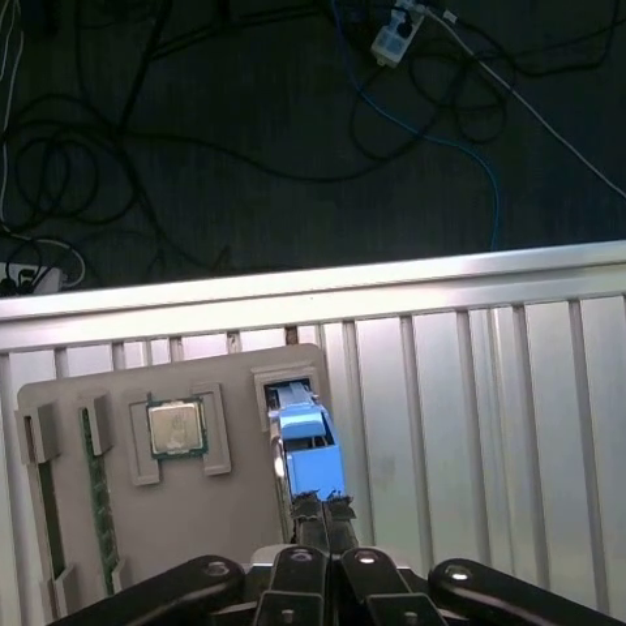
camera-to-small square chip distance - 0.33 metres
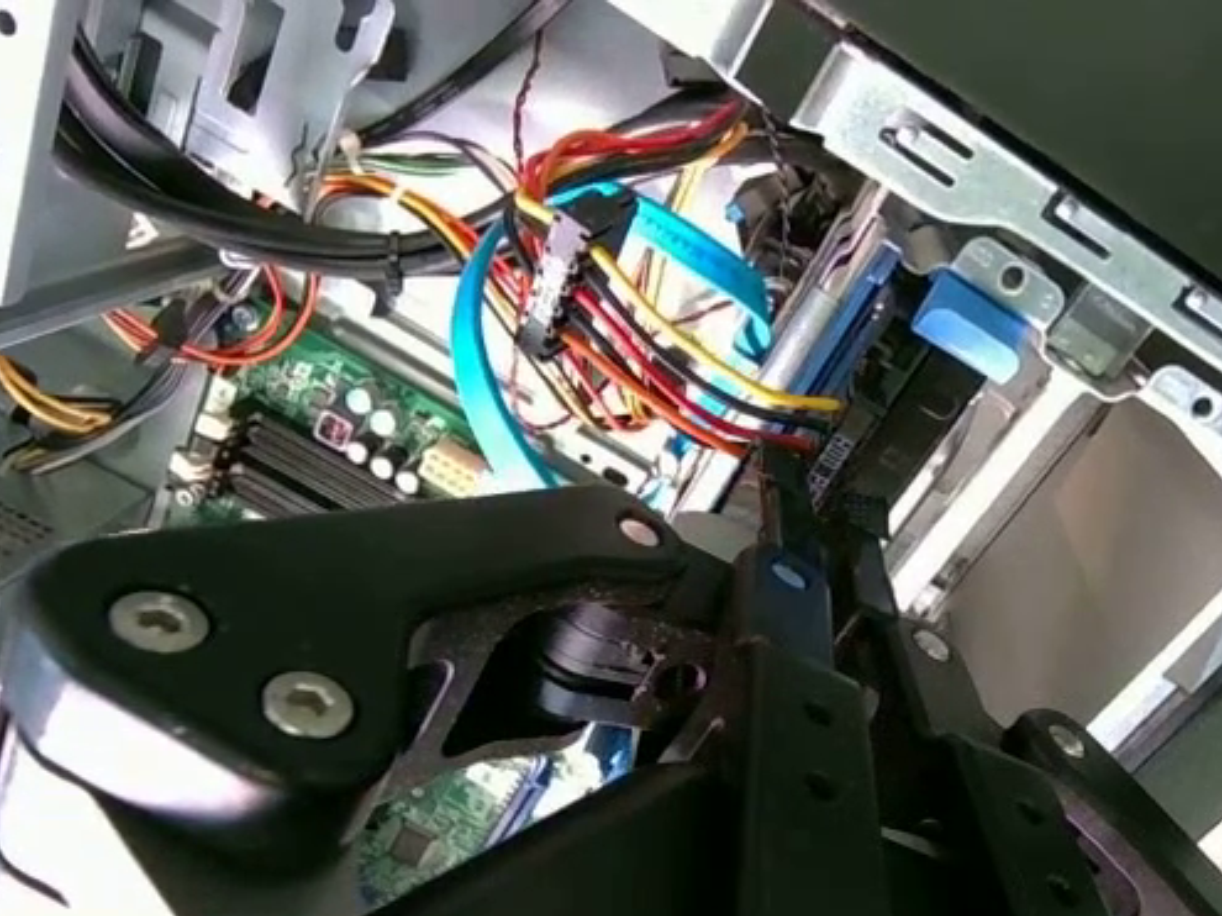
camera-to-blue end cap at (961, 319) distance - 0.15 metres
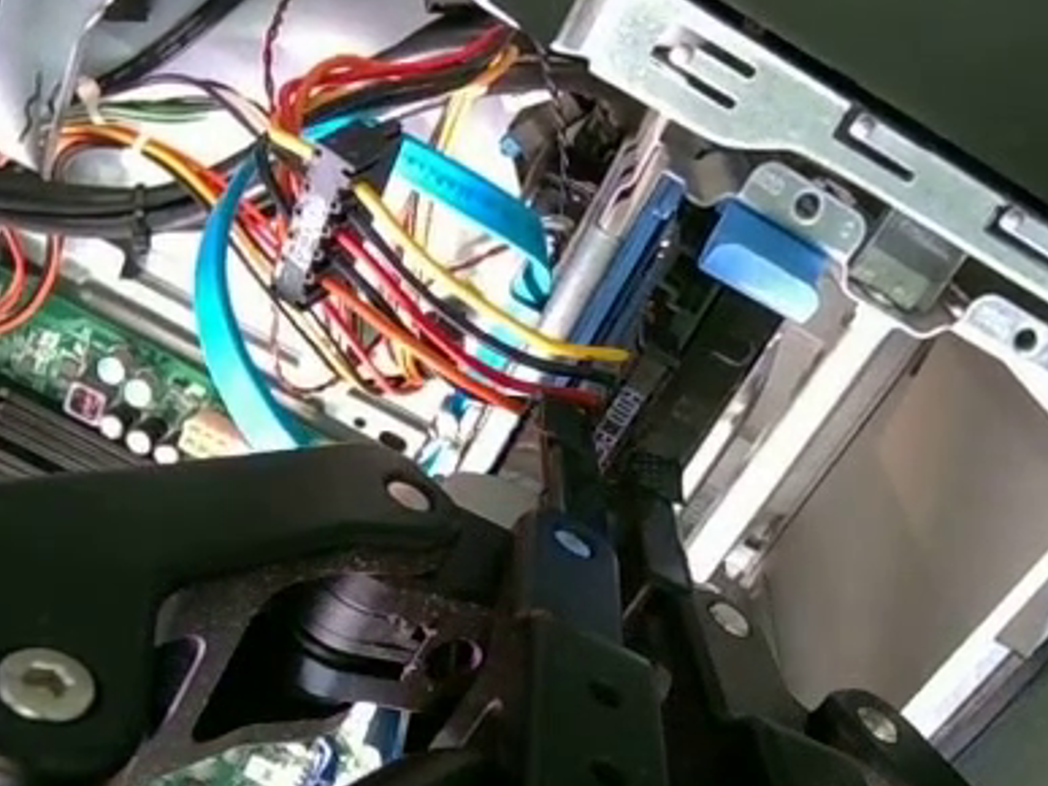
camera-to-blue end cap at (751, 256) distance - 0.14 metres
